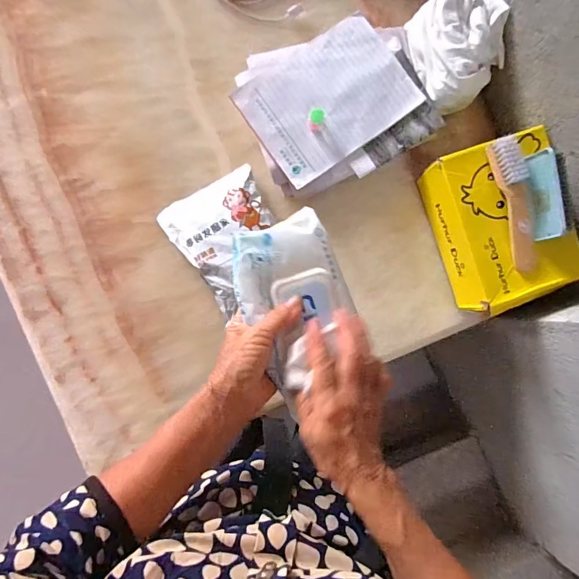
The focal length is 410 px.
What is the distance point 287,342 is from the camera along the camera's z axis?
38.7cm

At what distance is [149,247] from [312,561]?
0.54 m

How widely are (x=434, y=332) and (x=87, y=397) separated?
0.60m

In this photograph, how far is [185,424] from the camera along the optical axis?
13.29 inches

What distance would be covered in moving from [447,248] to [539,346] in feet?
0.76

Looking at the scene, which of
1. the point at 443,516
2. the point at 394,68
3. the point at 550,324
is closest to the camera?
the point at 550,324

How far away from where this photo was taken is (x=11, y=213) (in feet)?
2.23

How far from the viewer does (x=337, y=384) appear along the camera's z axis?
359mm

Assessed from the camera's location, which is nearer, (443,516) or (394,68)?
(394,68)

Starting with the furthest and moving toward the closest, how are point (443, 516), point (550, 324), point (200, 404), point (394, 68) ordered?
point (443, 516) > point (394, 68) > point (550, 324) > point (200, 404)

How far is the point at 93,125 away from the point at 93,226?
6.46 inches

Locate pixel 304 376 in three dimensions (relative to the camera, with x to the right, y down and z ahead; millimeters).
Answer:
(13, 80, 368)

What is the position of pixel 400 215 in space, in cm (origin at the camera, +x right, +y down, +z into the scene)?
(20.0, -13.1, 74.2)

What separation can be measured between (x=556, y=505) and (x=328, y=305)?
781mm

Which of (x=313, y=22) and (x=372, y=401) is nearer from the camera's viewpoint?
(x=372, y=401)

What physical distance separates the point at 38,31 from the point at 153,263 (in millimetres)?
412

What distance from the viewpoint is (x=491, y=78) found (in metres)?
0.72

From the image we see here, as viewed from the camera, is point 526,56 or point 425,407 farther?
point 425,407

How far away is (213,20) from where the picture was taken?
2.380 feet

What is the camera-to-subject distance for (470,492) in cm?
105.6

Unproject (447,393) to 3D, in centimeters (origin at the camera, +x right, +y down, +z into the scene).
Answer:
(44.4, 29.2, 112.1)

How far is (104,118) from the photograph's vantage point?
2.311ft

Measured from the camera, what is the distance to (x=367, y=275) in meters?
0.73
